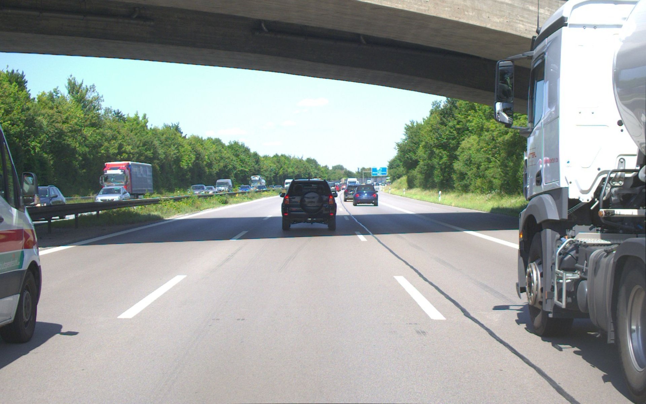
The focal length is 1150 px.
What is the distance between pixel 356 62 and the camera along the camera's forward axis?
43.6 metres

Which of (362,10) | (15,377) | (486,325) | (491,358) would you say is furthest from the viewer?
(362,10)

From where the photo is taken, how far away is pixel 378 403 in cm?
802

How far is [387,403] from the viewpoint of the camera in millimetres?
7973

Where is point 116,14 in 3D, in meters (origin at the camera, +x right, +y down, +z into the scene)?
(-6.37, -5.66, 35.97)

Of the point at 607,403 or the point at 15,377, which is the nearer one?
the point at 607,403

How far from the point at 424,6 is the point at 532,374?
23.3m

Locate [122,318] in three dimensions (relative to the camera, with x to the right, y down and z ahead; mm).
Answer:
(-2221, 1342, 12923)

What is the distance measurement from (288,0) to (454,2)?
503cm

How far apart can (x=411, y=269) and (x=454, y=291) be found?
395cm

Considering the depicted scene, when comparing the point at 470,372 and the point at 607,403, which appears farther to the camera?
the point at 470,372

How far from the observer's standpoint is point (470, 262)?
72.8 ft

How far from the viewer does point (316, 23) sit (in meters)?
35.0

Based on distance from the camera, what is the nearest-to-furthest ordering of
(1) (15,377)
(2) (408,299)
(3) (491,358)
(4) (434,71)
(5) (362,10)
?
(1) (15,377) → (3) (491,358) → (2) (408,299) → (5) (362,10) → (4) (434,71)

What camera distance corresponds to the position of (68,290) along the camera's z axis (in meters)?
16.1

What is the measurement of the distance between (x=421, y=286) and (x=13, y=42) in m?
23.7

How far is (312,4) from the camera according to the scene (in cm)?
3117

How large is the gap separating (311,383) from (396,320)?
4.17 m

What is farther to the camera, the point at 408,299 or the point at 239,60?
the point at 239,60

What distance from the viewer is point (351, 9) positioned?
31700mm

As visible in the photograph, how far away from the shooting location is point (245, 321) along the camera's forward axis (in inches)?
498

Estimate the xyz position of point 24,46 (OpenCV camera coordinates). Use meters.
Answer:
(-9.77, -4.94, 38.03)

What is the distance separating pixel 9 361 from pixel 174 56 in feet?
107
